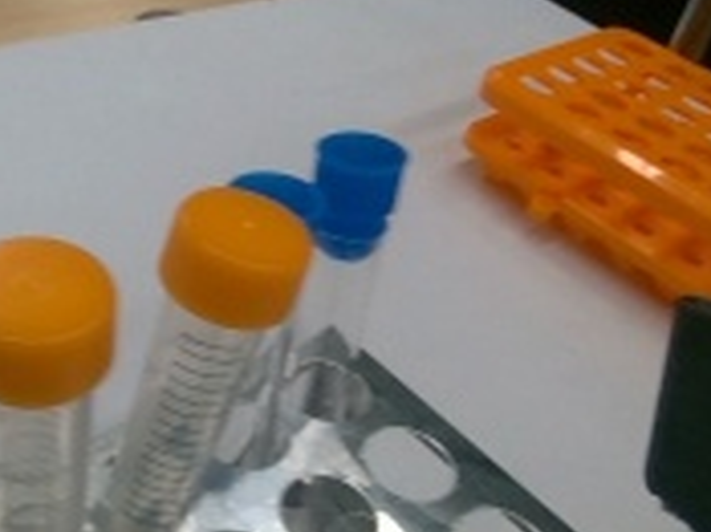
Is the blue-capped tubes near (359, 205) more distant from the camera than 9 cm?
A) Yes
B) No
A
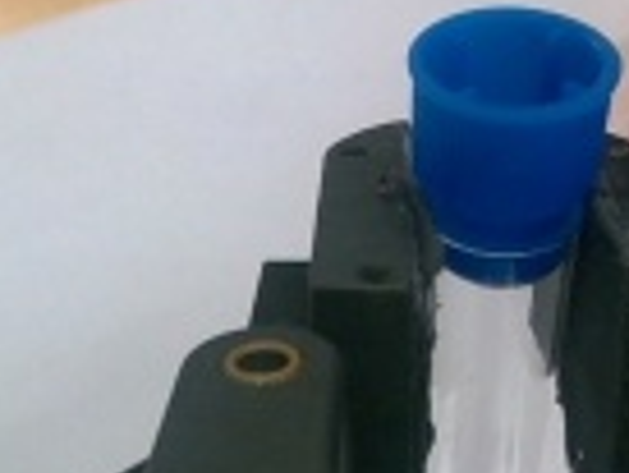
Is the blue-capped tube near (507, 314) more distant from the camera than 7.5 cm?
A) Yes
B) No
A
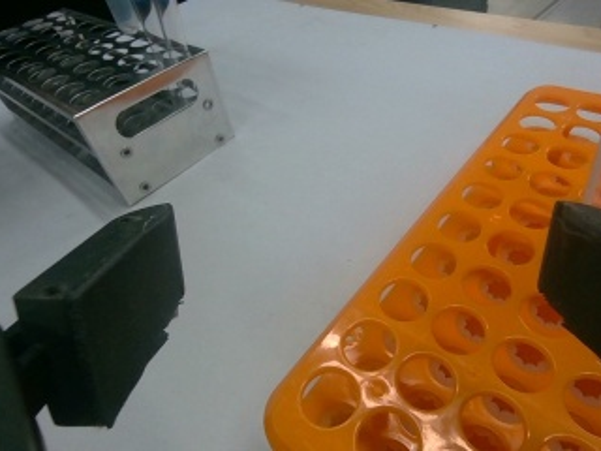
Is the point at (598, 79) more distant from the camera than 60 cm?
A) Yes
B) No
B
